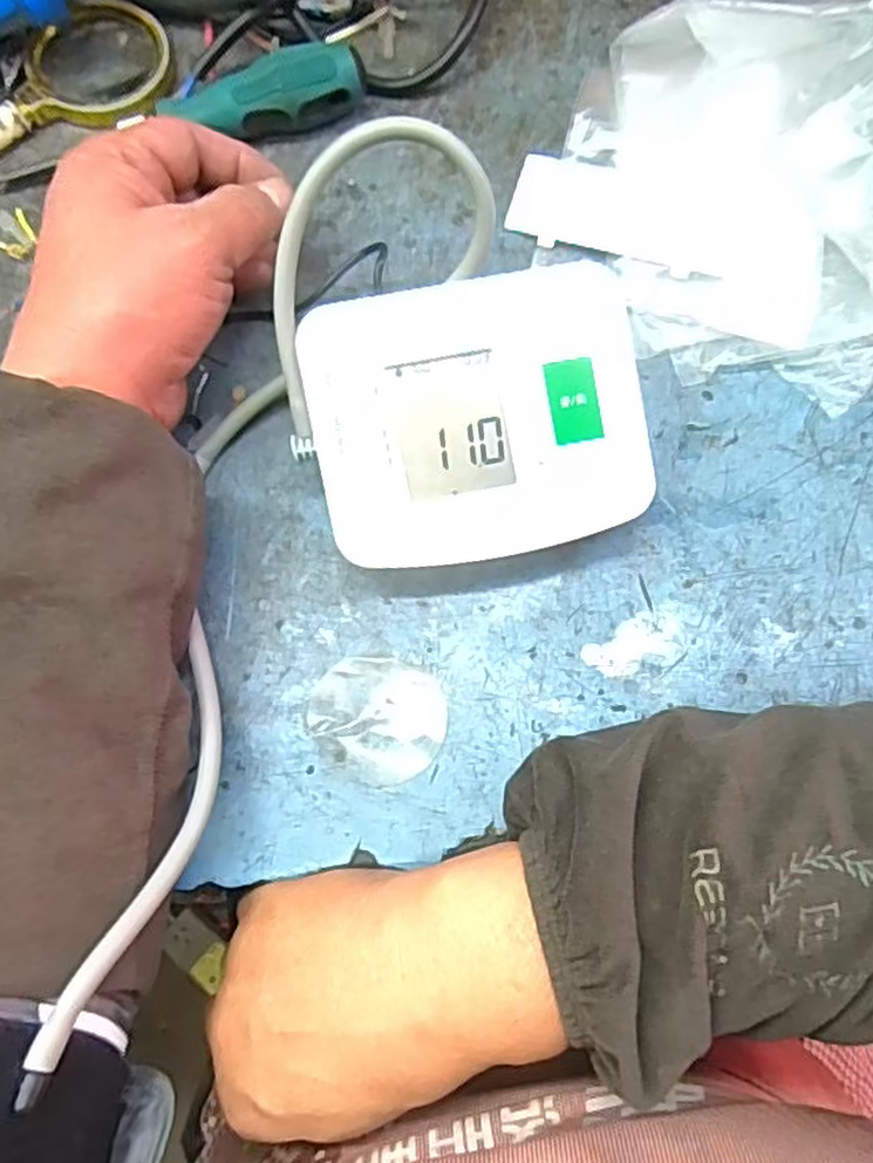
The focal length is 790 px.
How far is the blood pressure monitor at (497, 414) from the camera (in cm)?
32.9
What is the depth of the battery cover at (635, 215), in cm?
37.7
